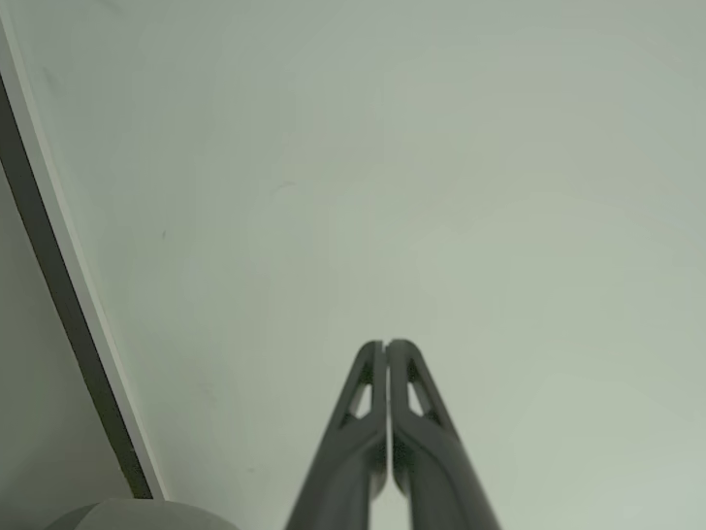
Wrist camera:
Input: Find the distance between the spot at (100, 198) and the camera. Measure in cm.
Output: About 67.7 cm
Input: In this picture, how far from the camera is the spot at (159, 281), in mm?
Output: About 725 mm
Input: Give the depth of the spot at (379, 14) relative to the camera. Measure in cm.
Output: About 55.8 cm
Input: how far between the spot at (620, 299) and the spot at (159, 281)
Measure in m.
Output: About 0.689 m
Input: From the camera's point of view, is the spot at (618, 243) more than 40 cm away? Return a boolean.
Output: True
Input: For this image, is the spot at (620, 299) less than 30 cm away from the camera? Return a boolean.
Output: False
